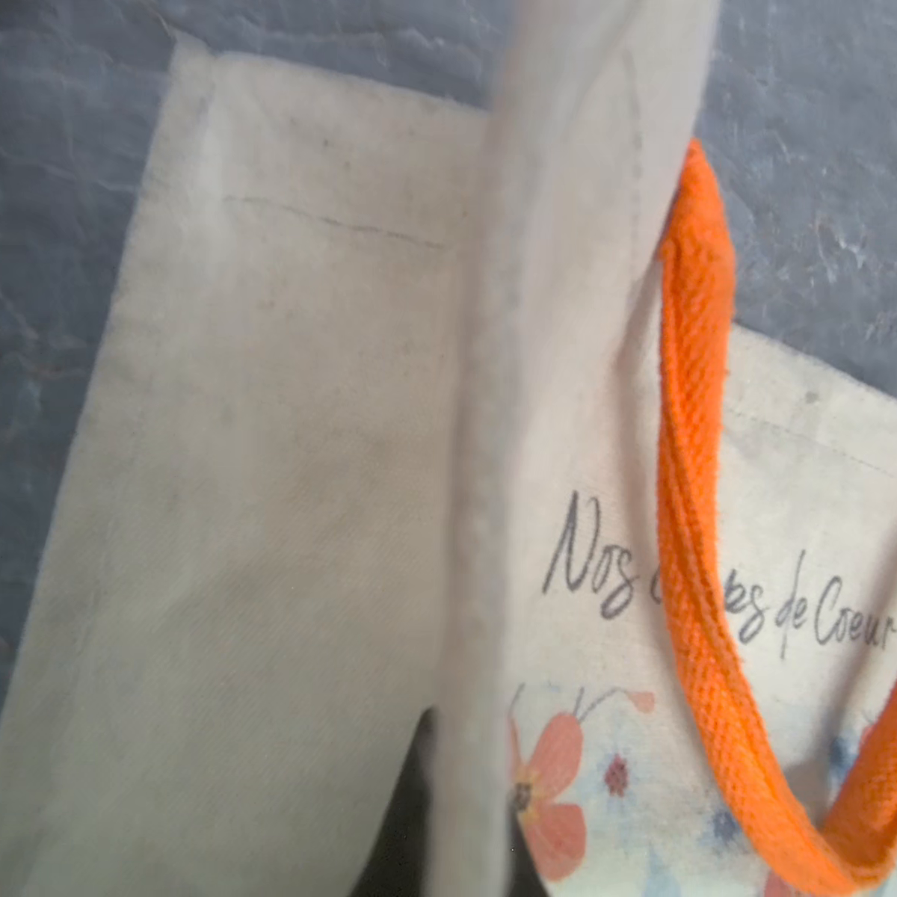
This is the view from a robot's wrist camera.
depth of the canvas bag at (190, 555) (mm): 108
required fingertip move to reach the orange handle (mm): 108 right, then 72 down, then 15 forward
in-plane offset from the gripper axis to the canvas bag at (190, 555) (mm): 56 left, then 21 up
